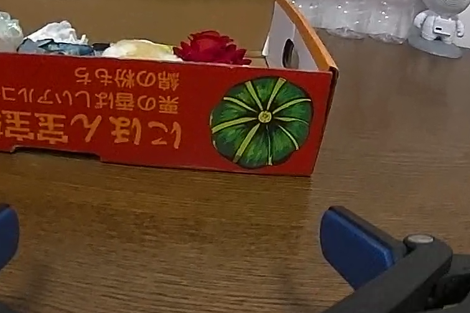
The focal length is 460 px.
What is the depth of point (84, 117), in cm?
26.6
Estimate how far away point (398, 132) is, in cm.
33.3
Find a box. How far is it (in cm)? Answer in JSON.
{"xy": [257, 118], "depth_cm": 25.8}
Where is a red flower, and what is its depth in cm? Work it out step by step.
Position in the image: (208, 48)
Endpoints: (180, 44), (245, 49)
Apparent size = √((245 − 180)² + (49 − 44)²) = 65 px
Physical size ≈ 4.8 cm
Depth = focal length × physical size ÷ apparent size = 460 × 4.8 ÷ 65 = 34.0 cm
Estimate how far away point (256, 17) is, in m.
0.457
